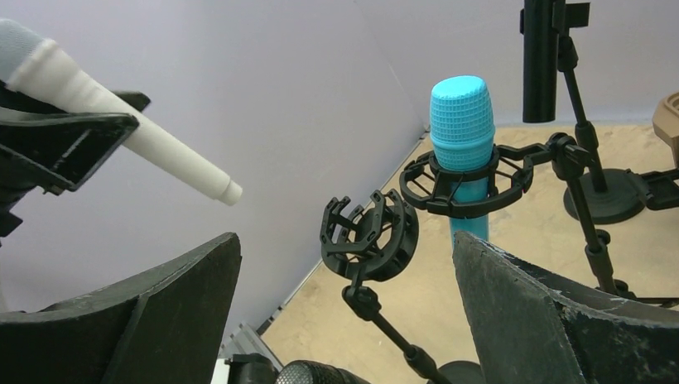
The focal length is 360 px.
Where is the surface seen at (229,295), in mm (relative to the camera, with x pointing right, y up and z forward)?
(-41, -39, 135)

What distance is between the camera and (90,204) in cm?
65.3

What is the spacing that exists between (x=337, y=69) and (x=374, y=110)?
0.506 feet

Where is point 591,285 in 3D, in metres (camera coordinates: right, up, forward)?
(0.341, -0.126, 0.472)

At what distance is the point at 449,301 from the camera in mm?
587

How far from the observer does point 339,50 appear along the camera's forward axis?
0.892 meters

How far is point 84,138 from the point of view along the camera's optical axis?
11.77 inches

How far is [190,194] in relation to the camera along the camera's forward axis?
0.746 meters

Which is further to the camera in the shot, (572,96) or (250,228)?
(250,228)

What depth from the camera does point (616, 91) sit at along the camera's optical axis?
0.636 meters

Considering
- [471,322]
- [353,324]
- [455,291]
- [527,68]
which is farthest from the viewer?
[353,324]

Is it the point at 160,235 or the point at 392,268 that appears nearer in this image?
the point at 392,268

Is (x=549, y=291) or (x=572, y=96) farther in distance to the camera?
(x=572, y=96)

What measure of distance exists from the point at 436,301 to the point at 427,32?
1.952ft

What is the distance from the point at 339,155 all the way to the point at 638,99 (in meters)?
0.620

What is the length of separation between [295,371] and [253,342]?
23.49 inches

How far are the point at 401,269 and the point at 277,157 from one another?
0.572m

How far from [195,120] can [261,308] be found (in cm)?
45.9

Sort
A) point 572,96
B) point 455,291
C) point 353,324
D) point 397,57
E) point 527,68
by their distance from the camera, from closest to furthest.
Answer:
point 527,68, point 572,96, point 455,291, point 353,324, point 397,57

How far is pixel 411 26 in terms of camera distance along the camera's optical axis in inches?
33.08

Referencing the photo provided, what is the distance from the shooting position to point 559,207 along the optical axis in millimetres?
592

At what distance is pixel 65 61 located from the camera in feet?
0.930

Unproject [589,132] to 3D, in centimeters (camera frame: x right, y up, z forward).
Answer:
(34.3, 8.1, 48.1)
